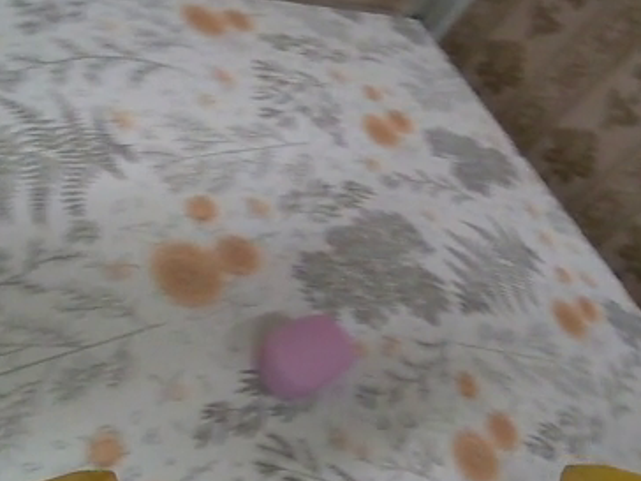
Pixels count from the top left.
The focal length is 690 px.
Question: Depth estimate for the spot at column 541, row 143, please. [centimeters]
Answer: About 81.5cm.

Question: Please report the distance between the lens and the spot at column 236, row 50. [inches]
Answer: It's roughly 22.9in from the lens.

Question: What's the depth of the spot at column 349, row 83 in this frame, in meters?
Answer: Somewhere near 0.650m.

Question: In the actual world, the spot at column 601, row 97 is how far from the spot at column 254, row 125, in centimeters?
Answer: Best guess: 43.2cm.

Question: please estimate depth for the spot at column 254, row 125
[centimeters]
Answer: I'd say 53.0cm.

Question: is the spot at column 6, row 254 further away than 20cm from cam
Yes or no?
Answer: Yes.

